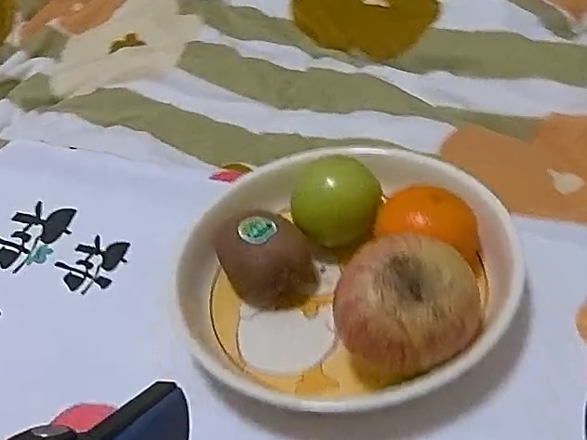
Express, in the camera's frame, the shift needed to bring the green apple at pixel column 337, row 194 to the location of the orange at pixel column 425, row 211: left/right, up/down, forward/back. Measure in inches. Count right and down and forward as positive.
2.0, 0.4, -0.7
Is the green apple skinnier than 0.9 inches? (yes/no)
no
